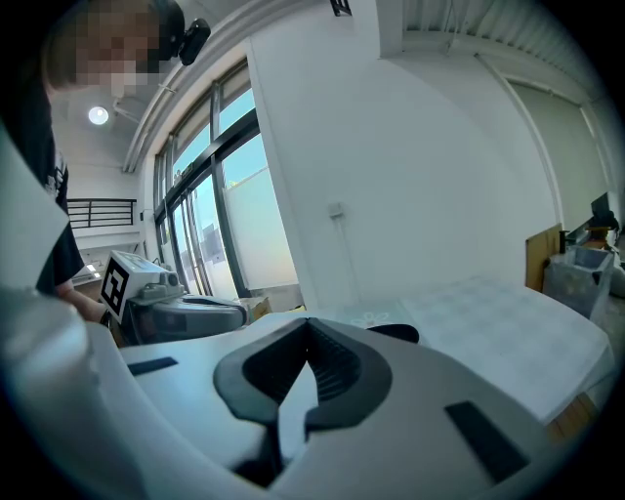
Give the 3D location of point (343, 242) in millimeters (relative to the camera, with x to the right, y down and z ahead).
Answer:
(194, -18, 891)

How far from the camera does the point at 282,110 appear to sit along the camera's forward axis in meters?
0.93

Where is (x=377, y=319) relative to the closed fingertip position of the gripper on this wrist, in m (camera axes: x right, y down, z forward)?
(0.242, 0.212, 0.363)

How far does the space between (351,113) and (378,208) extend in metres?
0.68

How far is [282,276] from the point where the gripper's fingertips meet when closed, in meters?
1.41

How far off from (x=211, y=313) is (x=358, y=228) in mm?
837

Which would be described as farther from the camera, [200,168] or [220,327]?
[200,168]

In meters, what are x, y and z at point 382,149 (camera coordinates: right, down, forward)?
(0.426, -0.578, 0.750)

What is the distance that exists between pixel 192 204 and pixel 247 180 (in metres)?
1.20

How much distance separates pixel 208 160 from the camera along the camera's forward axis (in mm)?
1622

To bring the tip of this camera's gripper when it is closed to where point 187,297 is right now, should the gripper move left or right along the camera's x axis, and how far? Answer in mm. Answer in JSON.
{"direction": "left", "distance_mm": 169}

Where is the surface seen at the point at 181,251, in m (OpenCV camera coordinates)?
(-2.278, 0.103, 2.084)

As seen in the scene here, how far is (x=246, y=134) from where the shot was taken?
142.5 centimetres

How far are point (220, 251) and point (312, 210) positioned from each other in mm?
1440

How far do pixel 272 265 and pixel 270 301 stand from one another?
46.4 centimetres

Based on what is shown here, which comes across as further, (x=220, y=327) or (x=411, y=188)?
(x=411, y=188)

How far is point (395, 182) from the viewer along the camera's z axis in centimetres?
74.9

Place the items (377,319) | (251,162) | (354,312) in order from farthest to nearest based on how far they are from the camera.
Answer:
(251,162), (354,312), (377,319)

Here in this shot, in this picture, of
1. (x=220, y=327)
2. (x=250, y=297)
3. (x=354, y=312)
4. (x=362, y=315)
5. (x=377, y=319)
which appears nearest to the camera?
(x=220, y=327)

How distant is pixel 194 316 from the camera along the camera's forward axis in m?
0.12

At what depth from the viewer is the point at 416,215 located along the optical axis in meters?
0.73

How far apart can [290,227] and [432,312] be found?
0.88 metres

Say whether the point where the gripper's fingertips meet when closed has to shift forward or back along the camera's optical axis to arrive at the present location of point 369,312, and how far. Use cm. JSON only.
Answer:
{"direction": "forward", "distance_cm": 43.0}

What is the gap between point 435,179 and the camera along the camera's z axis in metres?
0.67

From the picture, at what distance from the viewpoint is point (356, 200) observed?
2.751 feet

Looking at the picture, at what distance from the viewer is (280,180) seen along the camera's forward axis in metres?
0.98

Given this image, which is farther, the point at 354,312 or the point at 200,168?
the point at 200,168
